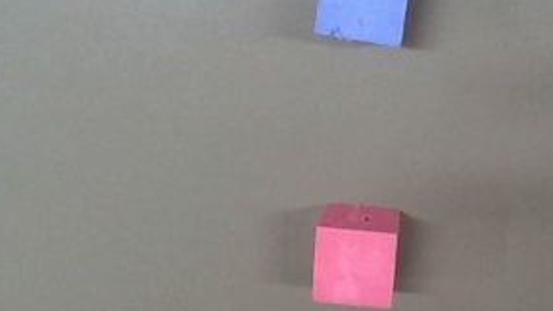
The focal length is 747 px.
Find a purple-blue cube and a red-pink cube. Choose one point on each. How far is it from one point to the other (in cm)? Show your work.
Purple-blue cube: pixel (366, 1), depth ~ 51.9 cm
Red-pink cube: pixel (354, 260), depth ~ 55.0 cm
Offset in the image plane ~ 18.7 cm
Depth offset = 55.0 - 51.9 = 3.1 cm
Total distance = sqrt(offset in the image plane**2 + depth offset**2) = sqrt(18.7**2 + 3.1**2) = 19.0 cm
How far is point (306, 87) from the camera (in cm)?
59.0
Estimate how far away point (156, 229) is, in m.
0.615
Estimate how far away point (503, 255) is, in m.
0.603
